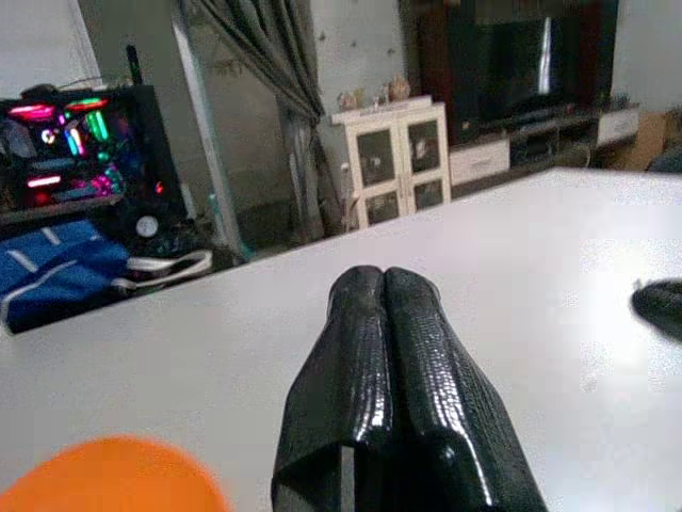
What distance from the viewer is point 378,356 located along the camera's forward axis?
66 millimetres

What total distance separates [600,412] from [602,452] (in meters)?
0.04

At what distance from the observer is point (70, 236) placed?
0.80 meters

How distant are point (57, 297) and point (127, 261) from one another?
13.7cm

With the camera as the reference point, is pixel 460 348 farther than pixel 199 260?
No

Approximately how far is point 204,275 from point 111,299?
171 mm

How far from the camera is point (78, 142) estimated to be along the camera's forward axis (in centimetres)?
116.5

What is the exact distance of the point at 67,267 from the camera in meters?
0.76

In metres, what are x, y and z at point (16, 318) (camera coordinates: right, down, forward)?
(-0.531, 0.101, 0.694)

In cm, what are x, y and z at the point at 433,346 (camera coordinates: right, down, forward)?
(1.3, 1.4, 6.7)

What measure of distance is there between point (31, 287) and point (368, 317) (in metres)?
0.82

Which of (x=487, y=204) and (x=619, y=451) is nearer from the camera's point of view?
(x=619, y=451)

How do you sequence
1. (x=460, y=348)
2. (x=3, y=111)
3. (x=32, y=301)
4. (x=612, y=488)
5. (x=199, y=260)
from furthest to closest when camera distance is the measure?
1. (x=3, y=111)
2. (x=199, y=260)
3. (x=32, y=301)
4. (x=612, y=488)
5. (x=460, y=348)

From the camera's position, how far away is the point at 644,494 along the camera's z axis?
0.26 m

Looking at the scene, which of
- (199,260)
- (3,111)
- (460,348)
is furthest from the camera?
(3,111)

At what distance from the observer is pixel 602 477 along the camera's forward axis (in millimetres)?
277

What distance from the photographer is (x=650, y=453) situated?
286 mm

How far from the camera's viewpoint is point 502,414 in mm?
63

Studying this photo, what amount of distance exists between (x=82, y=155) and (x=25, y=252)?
556 millimetres

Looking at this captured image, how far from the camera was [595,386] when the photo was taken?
14.03 inches

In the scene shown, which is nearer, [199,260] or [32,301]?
[32,301]

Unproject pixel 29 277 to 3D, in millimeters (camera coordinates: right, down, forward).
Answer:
(-519, 36, 706)

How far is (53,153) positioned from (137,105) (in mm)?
260
